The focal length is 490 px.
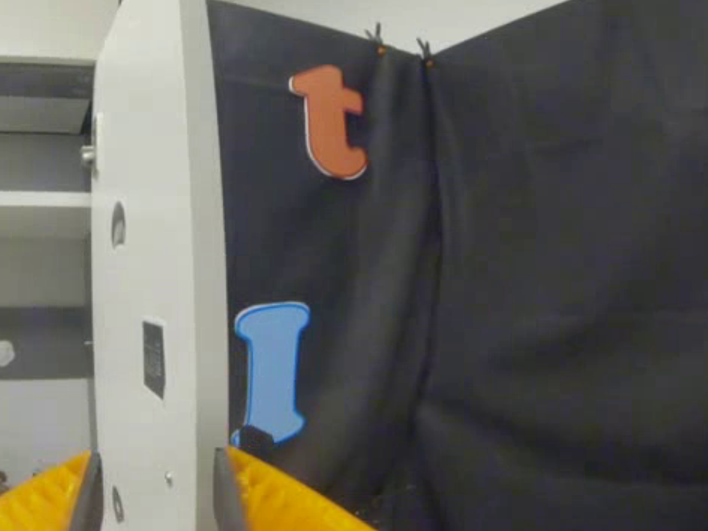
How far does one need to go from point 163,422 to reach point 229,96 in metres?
0.73

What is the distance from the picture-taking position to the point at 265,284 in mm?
779

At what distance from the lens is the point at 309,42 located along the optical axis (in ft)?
3.15

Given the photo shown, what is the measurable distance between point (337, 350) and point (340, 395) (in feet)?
0.30

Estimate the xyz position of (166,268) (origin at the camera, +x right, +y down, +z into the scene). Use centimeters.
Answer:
(-8.2, 0.2, 19.9)

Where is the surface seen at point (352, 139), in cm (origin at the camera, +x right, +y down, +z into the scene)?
(0.9, -27.8, 93.9)

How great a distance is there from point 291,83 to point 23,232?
1.988 ft

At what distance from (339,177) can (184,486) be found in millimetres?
773

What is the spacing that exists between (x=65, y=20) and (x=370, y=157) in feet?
2.19

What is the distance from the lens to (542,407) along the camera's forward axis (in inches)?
32.66

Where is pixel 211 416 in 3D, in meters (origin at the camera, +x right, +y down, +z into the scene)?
(-0.051, 0.067, 0.173)

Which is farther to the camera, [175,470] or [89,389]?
[89,389]

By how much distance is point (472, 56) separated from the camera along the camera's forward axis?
3.565 ft

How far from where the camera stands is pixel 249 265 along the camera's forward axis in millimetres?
763

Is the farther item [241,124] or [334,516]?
[241,124]

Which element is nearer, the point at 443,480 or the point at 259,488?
the point at 259,488

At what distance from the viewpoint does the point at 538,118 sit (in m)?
0.95

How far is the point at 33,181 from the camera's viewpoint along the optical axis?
562mm

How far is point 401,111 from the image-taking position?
1.05m

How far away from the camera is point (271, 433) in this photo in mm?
771

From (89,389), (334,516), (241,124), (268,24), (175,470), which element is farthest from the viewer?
(268,24)

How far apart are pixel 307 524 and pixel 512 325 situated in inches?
33.66

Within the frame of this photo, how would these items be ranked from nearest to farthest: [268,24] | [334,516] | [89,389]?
[334,516]
[89,389]
[268,24]
